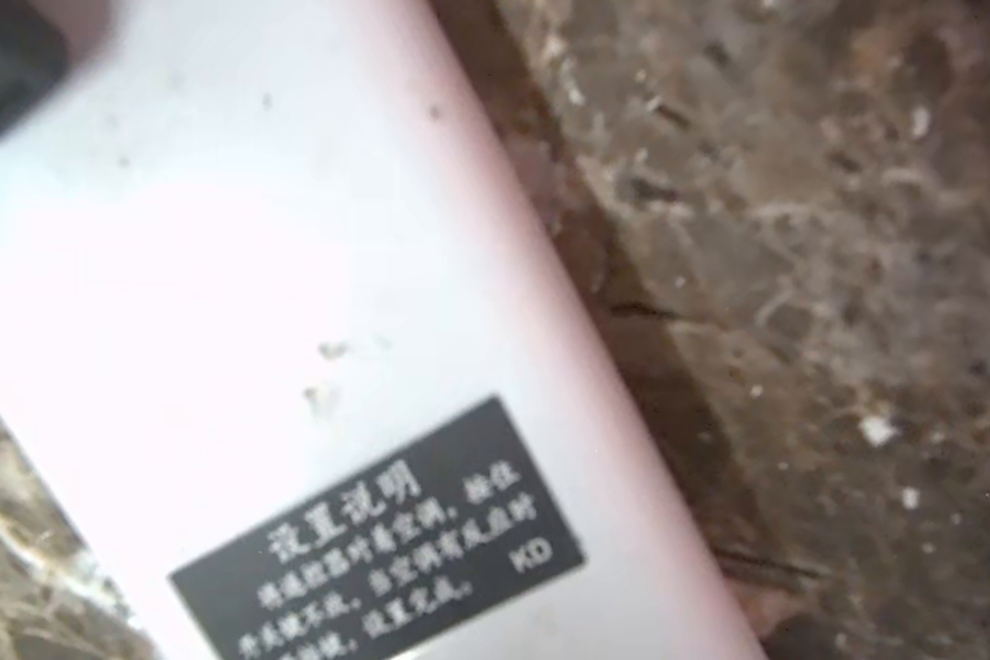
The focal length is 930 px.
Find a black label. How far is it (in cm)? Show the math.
Position in the image: (432, 534)
Edge pixels: (218, 652), (542, 478)
Size in the image = √((542 - 218)² + (652 - 478)²) = 368 px
True size ≈ 3.6 cm
Depth = focal length · true size / size in the image = 930 · 3.6 / 368 = 9.1 cm
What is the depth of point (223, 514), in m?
0.087
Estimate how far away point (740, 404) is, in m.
0.097
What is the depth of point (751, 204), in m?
0.091
